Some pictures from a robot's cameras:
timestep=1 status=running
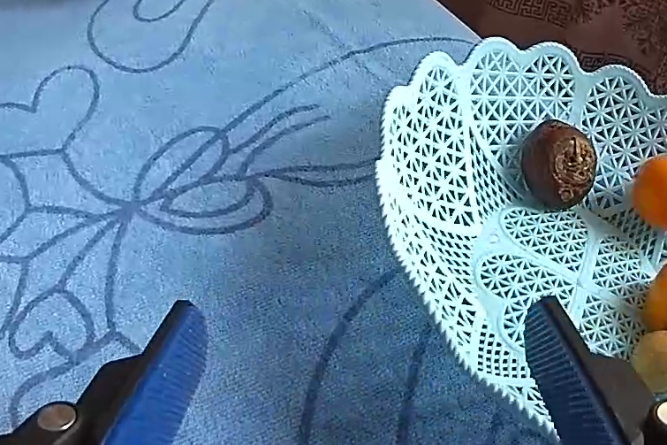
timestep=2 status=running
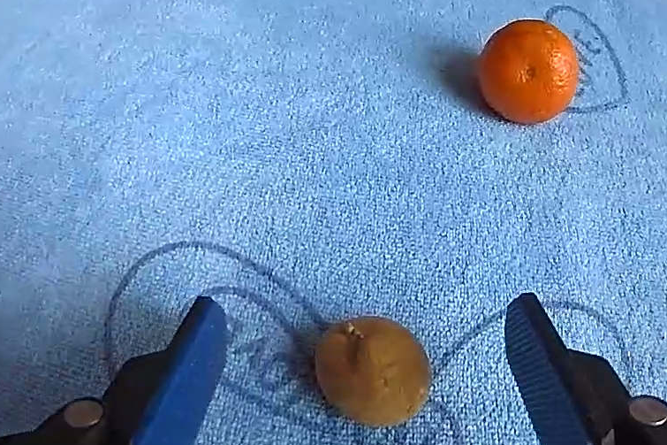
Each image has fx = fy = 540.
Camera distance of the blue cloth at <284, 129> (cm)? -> 19
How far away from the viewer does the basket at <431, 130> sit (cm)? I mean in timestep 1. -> 23
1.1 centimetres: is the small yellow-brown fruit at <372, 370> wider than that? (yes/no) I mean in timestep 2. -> Yes
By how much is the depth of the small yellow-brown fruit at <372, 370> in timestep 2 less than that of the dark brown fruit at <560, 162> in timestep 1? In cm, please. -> 13
